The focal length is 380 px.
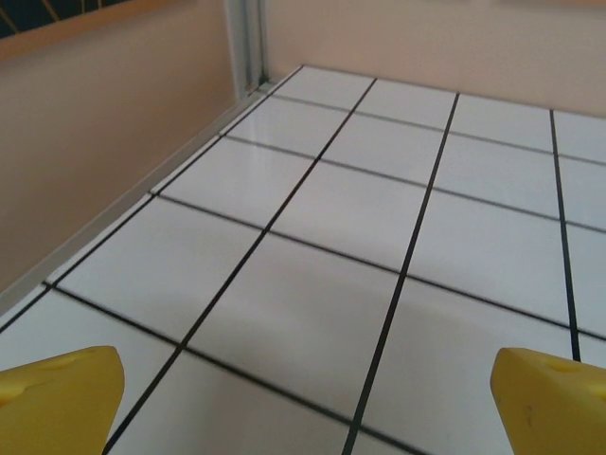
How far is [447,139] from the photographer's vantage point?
363 mm

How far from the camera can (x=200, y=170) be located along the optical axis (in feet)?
1.064

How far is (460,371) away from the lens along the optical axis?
195 millimetres

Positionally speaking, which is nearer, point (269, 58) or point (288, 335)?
point (288, 335)

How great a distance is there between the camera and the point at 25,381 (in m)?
0.072

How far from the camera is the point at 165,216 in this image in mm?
281

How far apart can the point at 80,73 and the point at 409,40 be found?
0.339m

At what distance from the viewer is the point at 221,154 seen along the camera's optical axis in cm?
34.2

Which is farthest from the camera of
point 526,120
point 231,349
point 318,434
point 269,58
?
point 269,58

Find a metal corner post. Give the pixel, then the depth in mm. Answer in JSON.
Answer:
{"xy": [248, 43], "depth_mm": 474}

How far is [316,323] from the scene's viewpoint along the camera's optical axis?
216 millimetres

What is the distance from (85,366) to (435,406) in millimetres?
162

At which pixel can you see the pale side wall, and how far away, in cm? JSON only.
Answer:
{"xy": [105, 142], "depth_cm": 32.7}

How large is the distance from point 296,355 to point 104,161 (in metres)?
0.250

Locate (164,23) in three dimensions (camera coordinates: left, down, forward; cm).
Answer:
(13.2, -19.9, 35.9)

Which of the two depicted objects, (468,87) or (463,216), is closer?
(463,216)

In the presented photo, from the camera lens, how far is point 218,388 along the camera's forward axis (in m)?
0.188

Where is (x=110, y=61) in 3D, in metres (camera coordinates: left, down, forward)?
(0.161, -0.142, 0.313)

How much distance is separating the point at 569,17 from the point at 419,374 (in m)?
0.379
